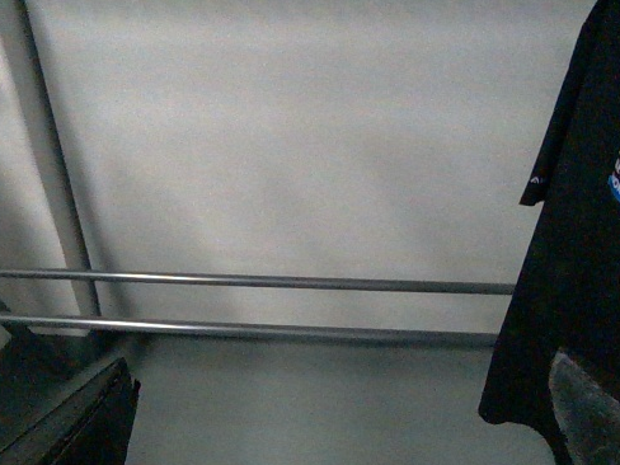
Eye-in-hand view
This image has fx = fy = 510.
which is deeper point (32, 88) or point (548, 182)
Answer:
Point (32, 88)
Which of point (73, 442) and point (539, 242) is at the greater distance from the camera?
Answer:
Point (539, 242)
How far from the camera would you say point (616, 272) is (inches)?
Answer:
Approximately 25.8in
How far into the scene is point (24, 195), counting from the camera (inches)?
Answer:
Approximately 54.8in
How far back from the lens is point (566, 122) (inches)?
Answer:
Approximately 27.9in
